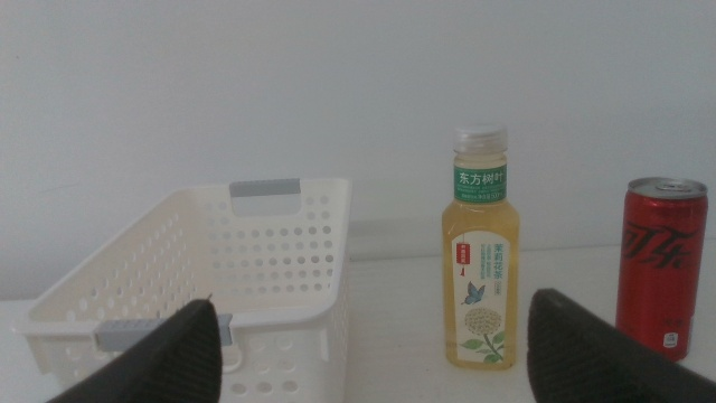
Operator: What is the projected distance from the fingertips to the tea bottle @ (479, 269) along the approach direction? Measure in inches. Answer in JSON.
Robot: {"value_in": 10}
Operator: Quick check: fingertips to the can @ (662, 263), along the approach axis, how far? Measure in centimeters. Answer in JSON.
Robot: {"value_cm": 23}
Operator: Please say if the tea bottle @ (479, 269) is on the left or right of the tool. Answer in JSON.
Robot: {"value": "right"}
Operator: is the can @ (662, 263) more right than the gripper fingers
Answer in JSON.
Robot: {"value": true}
